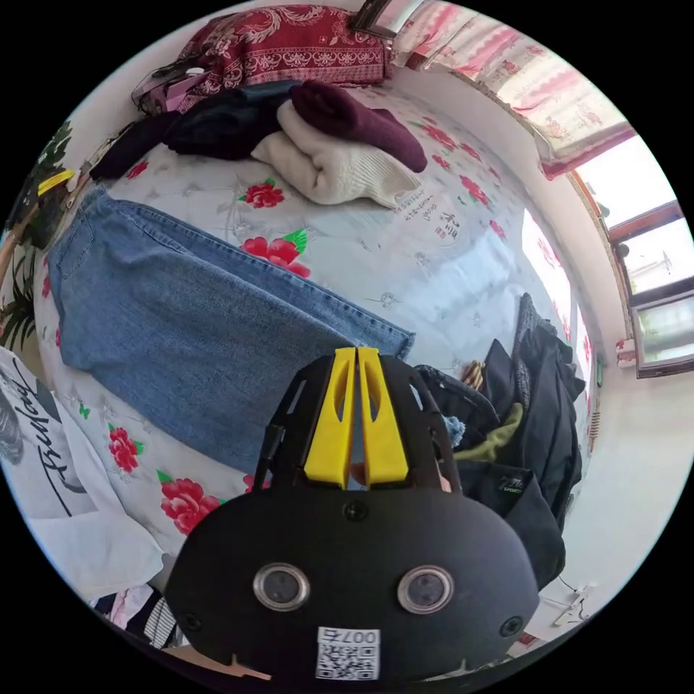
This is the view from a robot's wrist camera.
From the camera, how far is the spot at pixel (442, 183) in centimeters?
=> approx. 47.1cm
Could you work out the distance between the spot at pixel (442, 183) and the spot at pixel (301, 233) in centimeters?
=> approx. 52.9cm
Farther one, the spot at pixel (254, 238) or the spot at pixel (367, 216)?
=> the spot at pixel (367, 216)
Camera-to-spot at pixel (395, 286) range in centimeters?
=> approx. 36.6cm
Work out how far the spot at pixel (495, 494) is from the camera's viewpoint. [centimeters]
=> approx. 24.8cm
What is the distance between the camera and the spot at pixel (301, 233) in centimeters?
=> approx. 33.0cm
